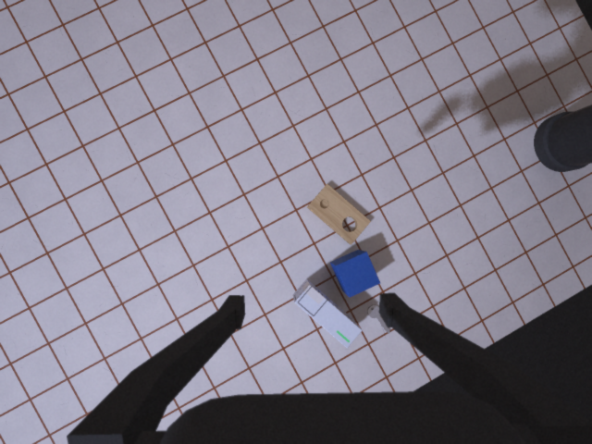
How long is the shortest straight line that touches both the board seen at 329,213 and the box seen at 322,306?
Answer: 8 centimeters.
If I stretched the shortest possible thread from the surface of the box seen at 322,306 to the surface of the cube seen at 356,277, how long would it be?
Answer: 2 centimeters.
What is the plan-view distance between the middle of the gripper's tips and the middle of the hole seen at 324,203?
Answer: 9 centimeters.
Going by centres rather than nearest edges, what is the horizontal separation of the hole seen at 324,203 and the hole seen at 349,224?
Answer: 5 centimeters.
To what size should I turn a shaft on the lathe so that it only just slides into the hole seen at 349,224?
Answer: 2 centimeters.
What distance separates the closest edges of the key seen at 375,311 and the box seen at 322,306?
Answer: 2 centimeters.
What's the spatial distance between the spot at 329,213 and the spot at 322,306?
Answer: 13 centimeters.
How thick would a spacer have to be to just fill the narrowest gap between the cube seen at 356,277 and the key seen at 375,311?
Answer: 4 centimeters.
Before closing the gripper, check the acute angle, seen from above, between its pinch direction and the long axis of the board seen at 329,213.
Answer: 41 deg.
